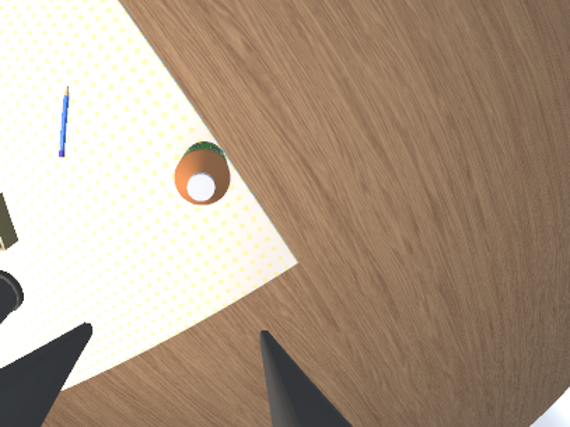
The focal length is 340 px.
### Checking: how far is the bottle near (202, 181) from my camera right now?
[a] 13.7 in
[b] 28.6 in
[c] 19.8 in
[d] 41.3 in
a

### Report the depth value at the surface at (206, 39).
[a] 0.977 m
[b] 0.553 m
a

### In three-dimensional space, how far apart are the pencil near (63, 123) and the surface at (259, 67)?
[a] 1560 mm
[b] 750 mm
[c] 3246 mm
b

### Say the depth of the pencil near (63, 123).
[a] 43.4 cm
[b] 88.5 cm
a

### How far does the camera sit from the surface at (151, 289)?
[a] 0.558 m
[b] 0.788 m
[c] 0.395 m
a

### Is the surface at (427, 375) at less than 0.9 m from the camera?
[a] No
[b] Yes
a

